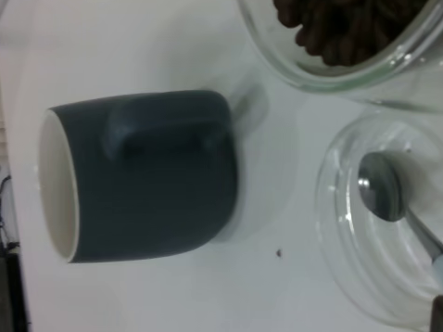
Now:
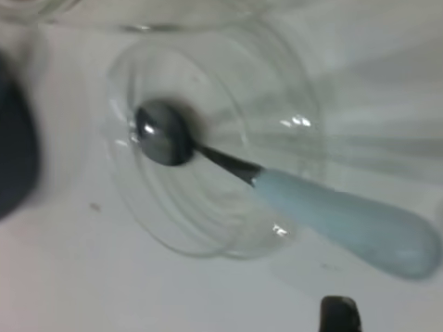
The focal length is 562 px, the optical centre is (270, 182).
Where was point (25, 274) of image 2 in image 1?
[196, 302]
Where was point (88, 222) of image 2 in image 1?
[269, 265]
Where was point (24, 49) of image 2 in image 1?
[243, 103]
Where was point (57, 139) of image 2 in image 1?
[256, 185]
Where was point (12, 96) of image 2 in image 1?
[226, 142]
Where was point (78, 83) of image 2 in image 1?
[288, 139]
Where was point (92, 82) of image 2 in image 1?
[301, 139]
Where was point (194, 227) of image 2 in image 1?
[378, 291]
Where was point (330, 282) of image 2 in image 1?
out of view
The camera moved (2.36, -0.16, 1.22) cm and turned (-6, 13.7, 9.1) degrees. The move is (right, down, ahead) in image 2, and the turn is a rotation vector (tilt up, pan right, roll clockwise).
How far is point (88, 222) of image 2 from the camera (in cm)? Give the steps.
Same point in image 1: (269, 265)
Lens distortion: small
Corrected for the turn = (269, 265) rotated by (6, -13.7, -9.1) degrees = (142, 217)
Shift in x = 142 - 88 = 54 px
Pixels from centre = 142 - 270 = -128 px
Depth = (focal length * move right - pixels from centre * move ahead) / shift = (562 * 2.36 - (-128) * 1.22) / 54 = (1326.32 - (-156.16)) / 54 = 1482.48 / 54 = 27.5 cm
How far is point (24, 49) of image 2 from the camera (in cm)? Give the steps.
Same point in image 1: (243, 103)
Lens distortion: small
Corrected for the turn = (243, 103) rotated by (6, -13.7, -9.1) degrees = (84, 54)
Shift in x = 84 - 24 = 60 px
Pixels from centre = 84 - 270 = -186 px
Depth = (focal length * move right - pixels from centre * move ahead) / shift = (562 * 2.36 - (-186) * 1.22) / 60 = (1326.32 - (-226.92)) / 60 = 1553.24 / 60 = 25.9 cm
